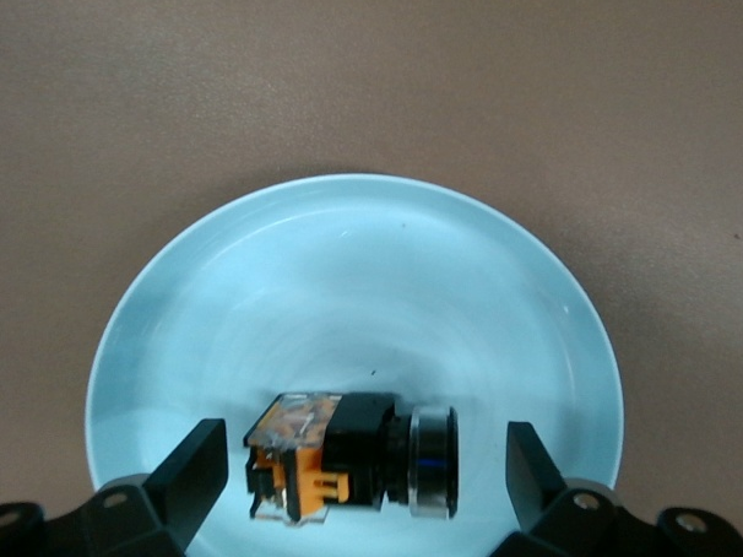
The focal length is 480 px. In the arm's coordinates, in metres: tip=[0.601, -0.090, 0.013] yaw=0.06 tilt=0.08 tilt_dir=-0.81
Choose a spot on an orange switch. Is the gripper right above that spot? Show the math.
Orange switch: pixel (351, 455)
Going straight down, the gripper lands at: (366, 447)
Gap right in the image ≈ -0.005 m
Gap up in the image ≈ 0.006 m
Image right, in the arm's axes = (cos(yaw), sin(yaw)) = (cos(0.06), sin(0.06)) = (0.998, 0.060)
Image up, in the arm's axes = (-sin(yaw), cos(yaw)) = (-0.060, 0.998)
Move = gap right × image right + gap up × image up = -0.005 × (0.998, 0.060) + 0.006 × (-0.060, 0.998) = (-0.005, 0.006) m
New position = tip + move = (0.601, -0.090) + (-0.005, 0.006) = (0.596, -0.084) m
Length of the move = √((-0.005)² + 0.006²) = 0.008 m
Lined up (within 0.02 m)? 0.008 < 0.02, so yes
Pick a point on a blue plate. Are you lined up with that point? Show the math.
Blue plate: pixel (356, 275)
Going straight down, the gripper lands at: (366, 447)
Gap right in the image ≈ -0.003 m
Gap up in the image ≈ 0.058 m
Image right, in the arm's axes = (cos(yaw), sin(yaw)) = (cos(0.06), sin(0.06)) = (0.998, 0.060)
Image up, in the arm's axes = (-sin(yaw), cos(yaw)) = (-0.060, 0.998)
Move = gap right × image right + gap up × image up = -0.003 × (0.998, 0.060) + 0.058 × (-0.060, 0.998) = (-0.006, 0.058) m
New position = tip + move = (0.601, -0.090) + (-0.006, 0.058) = (0.595, -0.032) m
Length of the move = √((-0.006)² + 0.058²) = 0.058 m
Lined up (within 0.02 m)? 0.058 ≥ 0.02, so no
